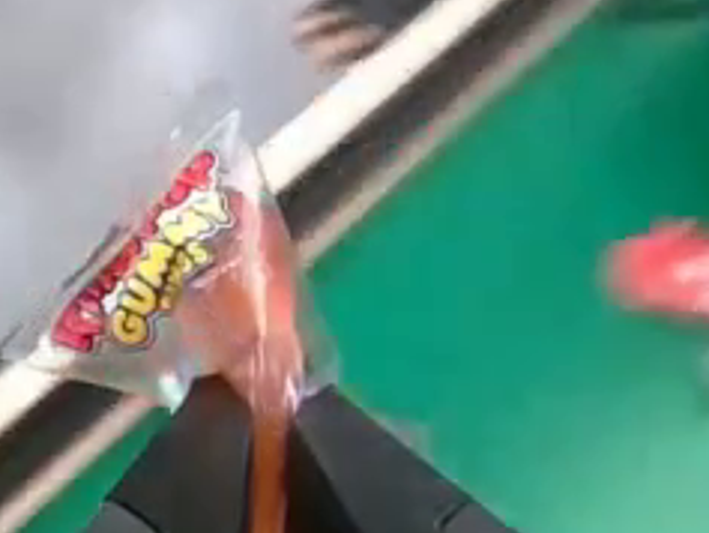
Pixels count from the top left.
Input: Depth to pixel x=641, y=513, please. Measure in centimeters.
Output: Estimated at 38.2 centimeters.
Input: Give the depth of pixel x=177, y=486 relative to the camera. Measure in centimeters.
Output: Estimated at 7.6 centimeters.
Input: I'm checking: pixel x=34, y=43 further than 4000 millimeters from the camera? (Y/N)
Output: N.
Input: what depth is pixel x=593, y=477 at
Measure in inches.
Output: It's 15.2 inches away.
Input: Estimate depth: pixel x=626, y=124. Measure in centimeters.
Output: It's roughly 46.1 centimeters from the lens.
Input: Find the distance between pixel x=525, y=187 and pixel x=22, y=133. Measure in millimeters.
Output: Just about 1144 millimeters.
